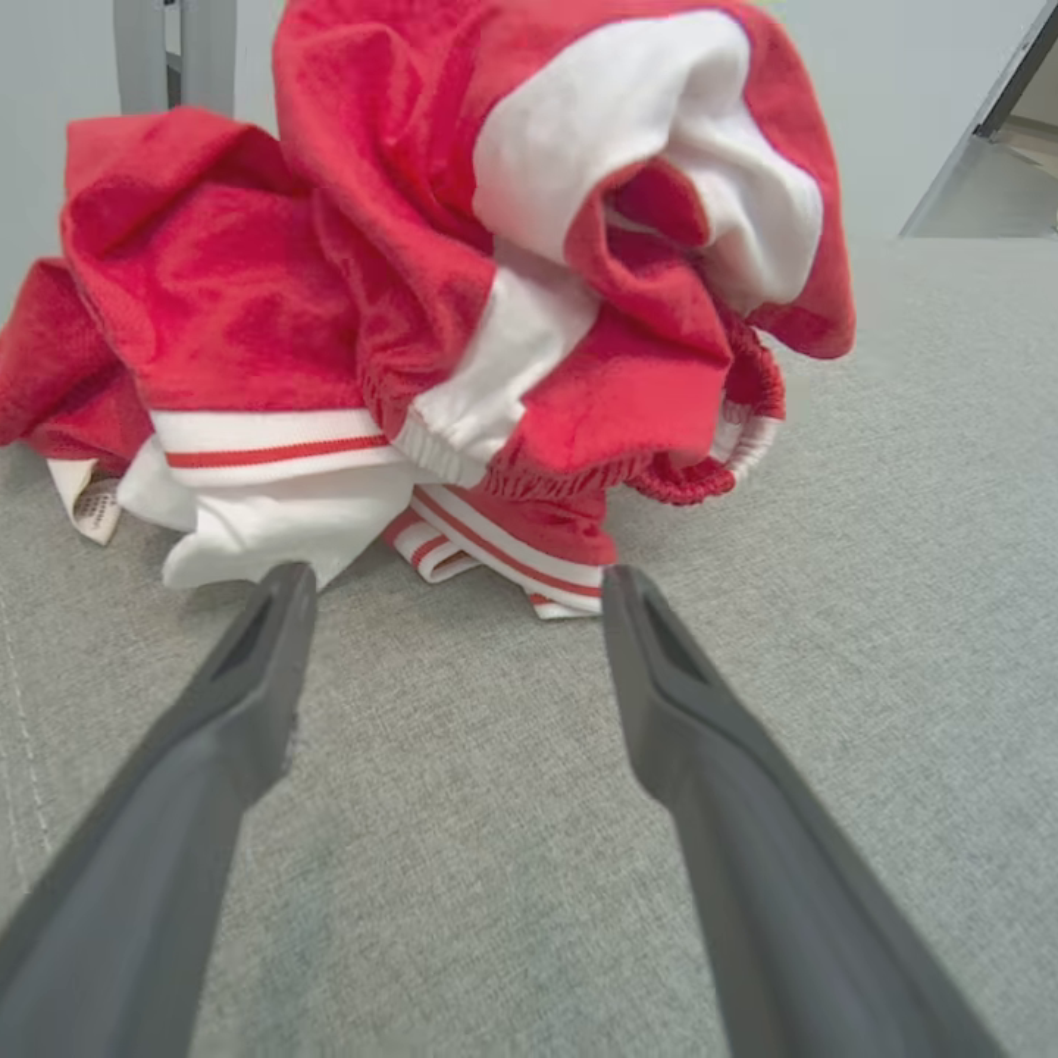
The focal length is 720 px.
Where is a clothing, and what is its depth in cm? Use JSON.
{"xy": [429, 306], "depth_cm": 14.3}
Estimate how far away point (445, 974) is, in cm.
14.8
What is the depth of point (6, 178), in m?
0.496
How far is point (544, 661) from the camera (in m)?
0.198
